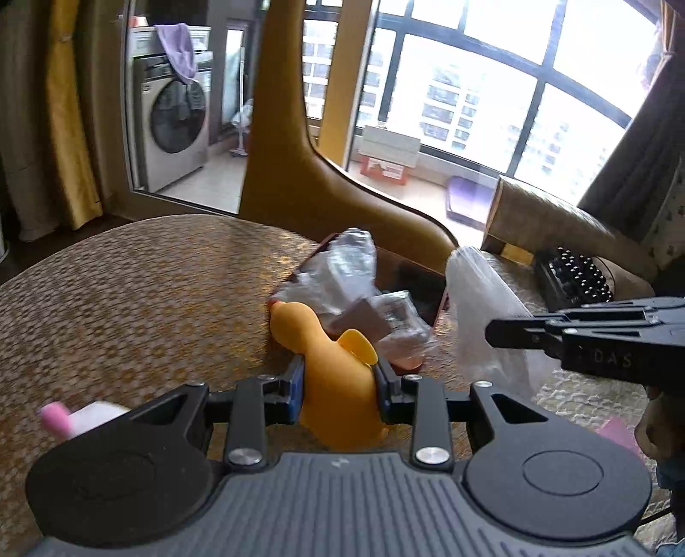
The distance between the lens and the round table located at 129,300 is 37.0 centimetres.
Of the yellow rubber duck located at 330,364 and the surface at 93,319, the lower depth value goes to the yellow rubber duck located at 330,364.
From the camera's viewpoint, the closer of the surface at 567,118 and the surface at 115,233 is the surface at 115,233.
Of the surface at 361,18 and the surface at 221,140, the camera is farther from the surface at 221,140.
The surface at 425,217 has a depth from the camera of 77.0 centimetres.
